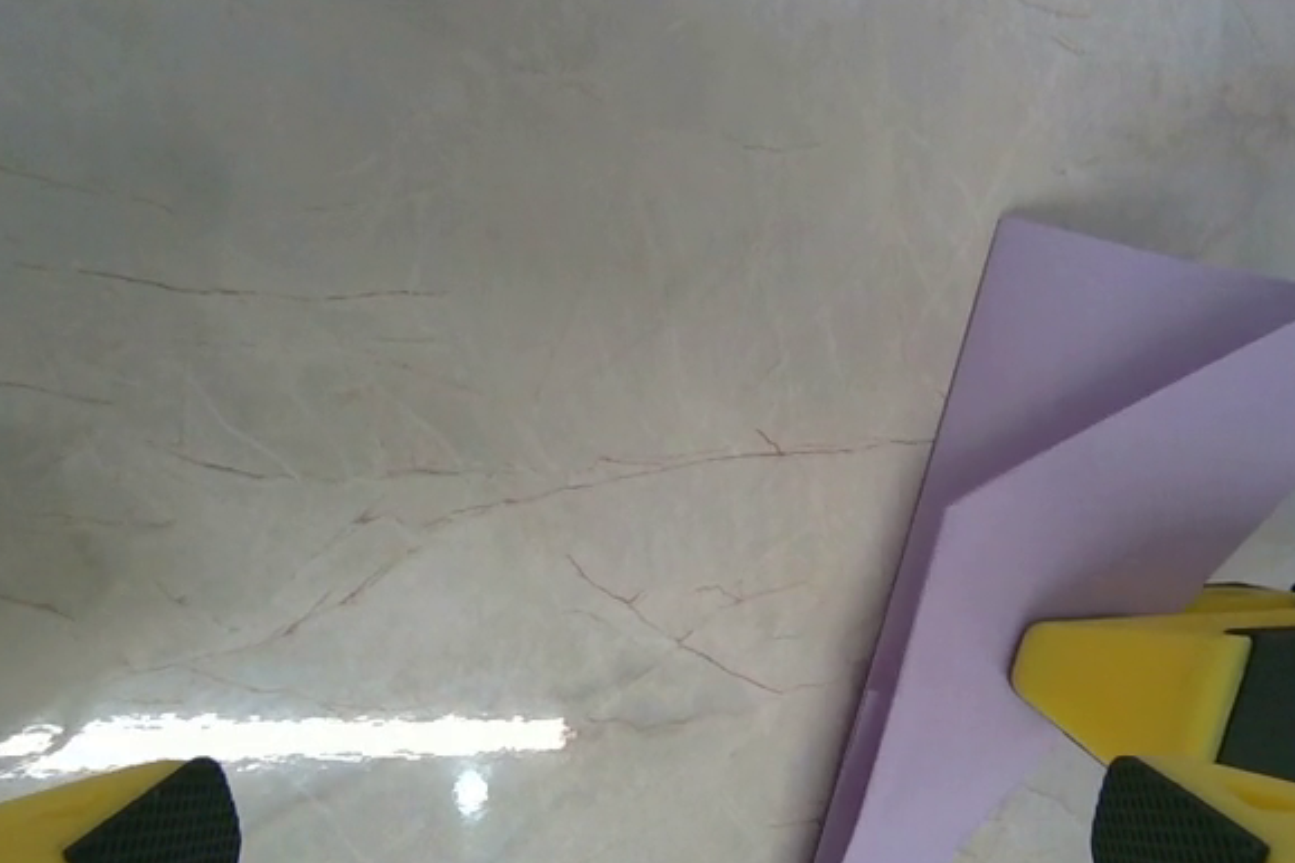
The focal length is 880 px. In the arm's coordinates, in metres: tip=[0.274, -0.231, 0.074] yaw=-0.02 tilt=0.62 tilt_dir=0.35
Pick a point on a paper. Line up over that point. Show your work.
Paper: pixel (1211, 390)
Where the gripper would land: (460, 625)
Offset right in the image: about 0.156 m
Offset up in the image: about 0.029 m
Image right, in the arm's axes = (cos(yaw), sin(yaw)) = (cos(-0.02), sin(-0.02)) = (1.000, -0.020)
Image up, in the arm's axes = (-sin(yaw), cos(yaw)) = (0.020, 1.000)
Move = offset right * image right + offset up * image up = 0.156 * (1.000, -0.020) + 0.029 * (0.020, 1.000) = (0.157, 0.026) m
Goal = tip + move = (0.274, -0.231) + (0.157, 0.026) = (0.431, -0.205) m
Length of the move = sqrt(0.157^2 + 0.026^2) = 0.159 m
Already lined up (within 0.02 m)? 0.159 >= 0.02, so no
